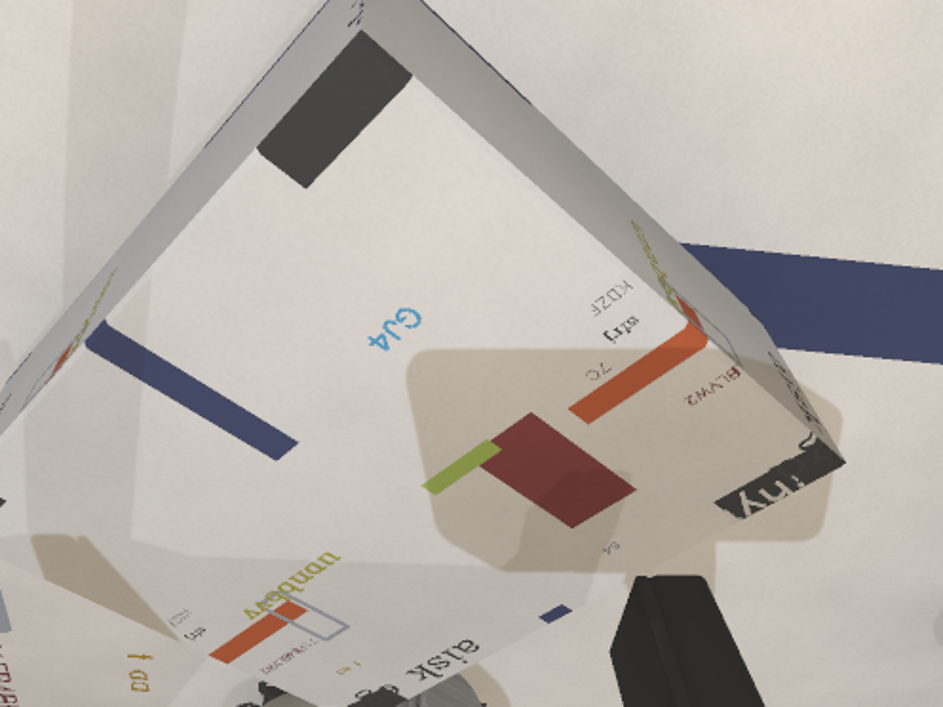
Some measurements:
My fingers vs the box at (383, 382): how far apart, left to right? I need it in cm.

1.5 cm to the right, approximately.

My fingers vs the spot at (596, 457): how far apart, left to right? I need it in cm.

4.7 cm to the right, approximately.

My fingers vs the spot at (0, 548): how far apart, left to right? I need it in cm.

5.2 cm to the left, approximately.

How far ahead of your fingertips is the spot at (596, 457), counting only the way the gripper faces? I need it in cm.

2.2 cm.

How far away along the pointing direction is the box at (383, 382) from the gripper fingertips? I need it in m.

Roughly 0.023 m ahead of the tips.

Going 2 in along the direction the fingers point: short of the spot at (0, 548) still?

no

